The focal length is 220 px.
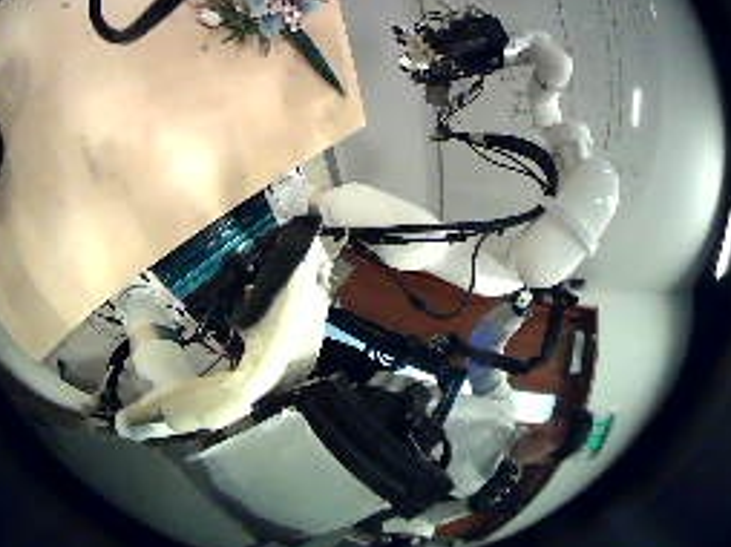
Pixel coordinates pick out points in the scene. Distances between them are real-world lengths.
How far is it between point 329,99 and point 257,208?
374 mm

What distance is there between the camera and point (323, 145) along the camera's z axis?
0.53 meters

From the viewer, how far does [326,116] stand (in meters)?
0.49

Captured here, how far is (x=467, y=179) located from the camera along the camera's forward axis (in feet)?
3.55

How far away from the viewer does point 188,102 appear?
216 mm

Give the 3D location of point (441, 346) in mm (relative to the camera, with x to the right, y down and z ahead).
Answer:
(233, 240, 698)

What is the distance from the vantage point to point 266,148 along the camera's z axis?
0.39 m

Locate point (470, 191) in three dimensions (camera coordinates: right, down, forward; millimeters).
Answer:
(609, -413, 1129)

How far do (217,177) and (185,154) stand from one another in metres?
0.08

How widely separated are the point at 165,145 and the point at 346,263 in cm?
182.4

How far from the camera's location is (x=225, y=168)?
1.115ft

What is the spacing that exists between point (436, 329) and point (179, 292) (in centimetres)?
142.5

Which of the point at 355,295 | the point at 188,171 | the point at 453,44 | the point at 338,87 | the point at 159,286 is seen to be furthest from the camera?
the point at 355,295

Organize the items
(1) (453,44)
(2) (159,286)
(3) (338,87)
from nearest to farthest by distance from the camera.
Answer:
(1) (453,44)
(2) (159,286)
(3) (338,87)

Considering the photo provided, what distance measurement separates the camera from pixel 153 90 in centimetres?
15.7

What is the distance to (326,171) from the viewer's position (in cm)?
152.5

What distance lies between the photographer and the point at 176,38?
0.12m

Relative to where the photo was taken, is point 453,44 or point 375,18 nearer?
point 453,44

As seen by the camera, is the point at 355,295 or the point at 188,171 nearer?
the point at 188,171

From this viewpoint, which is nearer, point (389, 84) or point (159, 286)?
point (159, 286)

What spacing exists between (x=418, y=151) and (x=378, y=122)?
0.29 metres

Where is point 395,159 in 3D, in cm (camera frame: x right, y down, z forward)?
(20.1, -66.8, 120.1)

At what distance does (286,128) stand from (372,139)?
0.92 m
